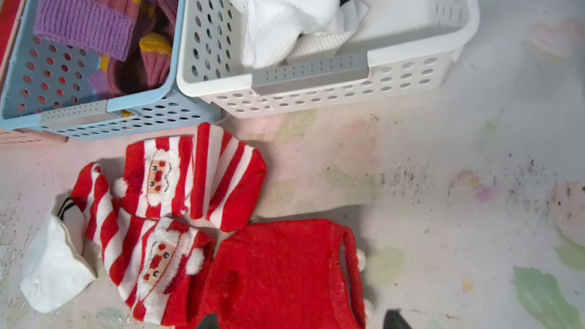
> Starting at the plain red sock at pixel (x=280, y=274) in the picture, which direction, left or right, leads horizontally to the white sock at pixel (x=55, y=267)? Return JSON.
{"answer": "left"}
> To set a block down between the plain red sock at pixel (x=280, y=274) and the white sock at pixel (x=55, y=267) in the image, which side of the plain red sock at pixel (x=280, y=274) should it go on, right or left? Return JSON.
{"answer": "left"}
